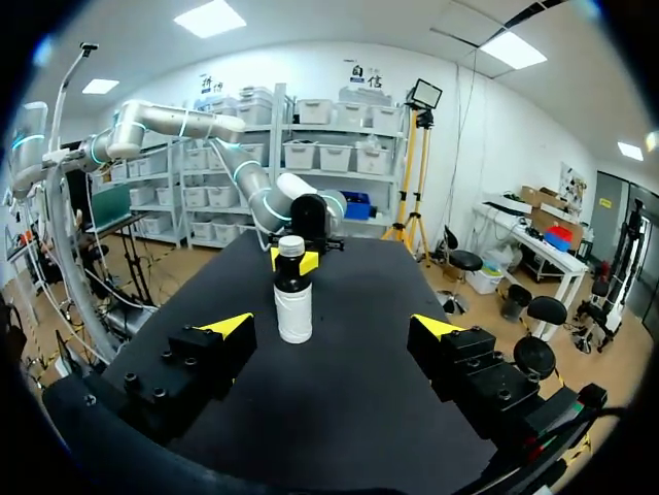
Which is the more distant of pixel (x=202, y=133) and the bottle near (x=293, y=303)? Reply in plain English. Of pixel (x=202, y=133) and the bottle near (x=293, y=303), the one with the larger depth is pixel (x=202, y=133).
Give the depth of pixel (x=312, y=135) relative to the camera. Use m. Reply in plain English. From the viewpoint of this photo, pixel (x=312, y=135) is 2.099 m away.
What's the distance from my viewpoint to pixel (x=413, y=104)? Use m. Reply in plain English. The distance between the lens and pixel (x=413, y=104) is 1.396 m.
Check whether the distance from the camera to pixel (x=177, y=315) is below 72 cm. yes
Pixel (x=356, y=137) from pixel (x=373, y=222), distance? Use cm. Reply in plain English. Going straight from pixel (x=356, y=137) to pixel (x=373, y=222) covers 90.3 cm.
